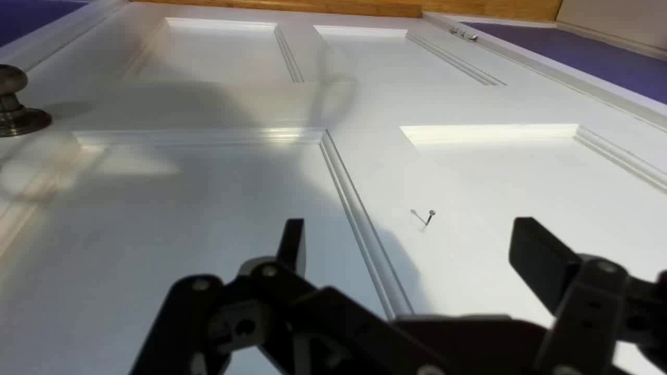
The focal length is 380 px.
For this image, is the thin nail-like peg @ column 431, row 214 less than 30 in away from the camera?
Yes
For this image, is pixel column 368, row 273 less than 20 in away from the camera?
Yes
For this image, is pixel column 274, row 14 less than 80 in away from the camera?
Yes
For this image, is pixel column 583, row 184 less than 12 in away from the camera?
No
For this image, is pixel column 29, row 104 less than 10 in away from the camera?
No
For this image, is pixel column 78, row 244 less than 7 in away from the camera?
No
